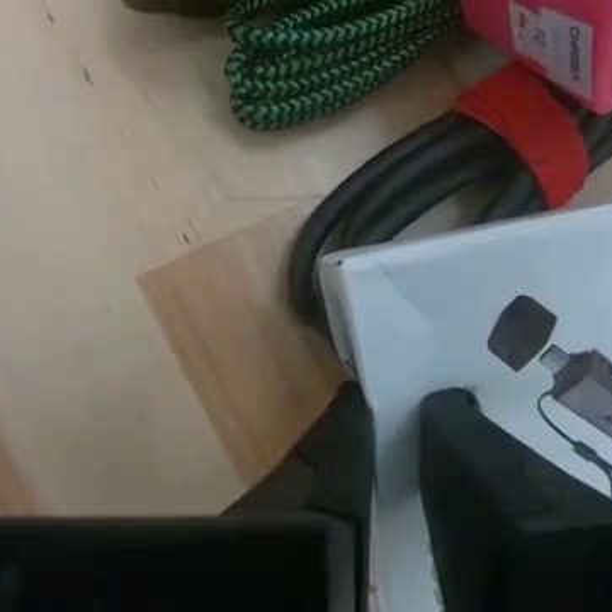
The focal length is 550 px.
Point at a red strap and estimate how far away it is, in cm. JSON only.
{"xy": [510, 102], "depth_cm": 10.9}
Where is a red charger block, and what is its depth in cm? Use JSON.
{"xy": [600, 45], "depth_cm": 9.0}
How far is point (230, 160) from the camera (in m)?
0.105
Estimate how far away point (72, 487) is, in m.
0.095
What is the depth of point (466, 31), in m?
0.120
